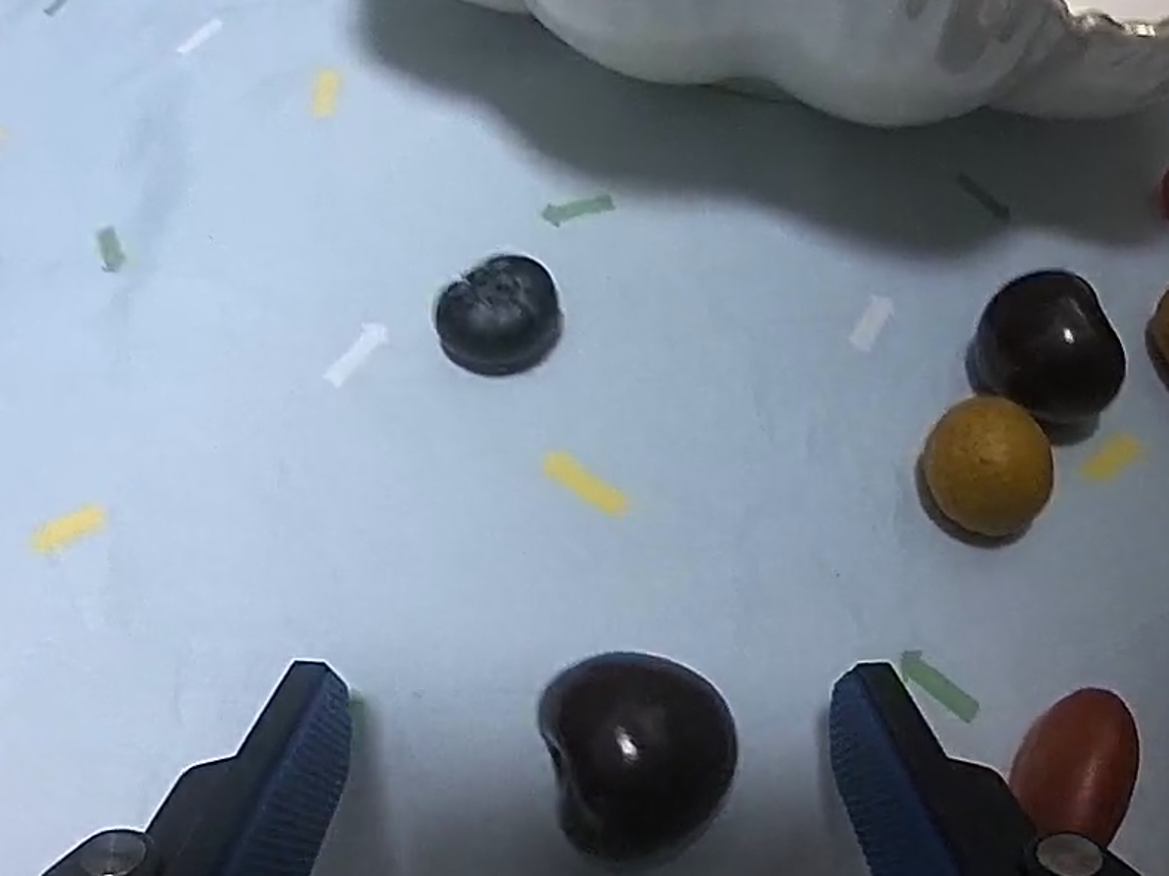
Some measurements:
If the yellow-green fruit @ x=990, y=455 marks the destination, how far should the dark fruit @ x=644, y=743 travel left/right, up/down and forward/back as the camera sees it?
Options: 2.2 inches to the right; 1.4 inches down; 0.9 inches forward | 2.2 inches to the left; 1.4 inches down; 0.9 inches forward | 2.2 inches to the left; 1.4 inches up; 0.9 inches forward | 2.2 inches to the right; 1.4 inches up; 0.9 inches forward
2.2 inches to the right; 1.4 inches up; 0.9 inches forward
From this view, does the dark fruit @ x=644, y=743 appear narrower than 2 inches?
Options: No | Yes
Yes
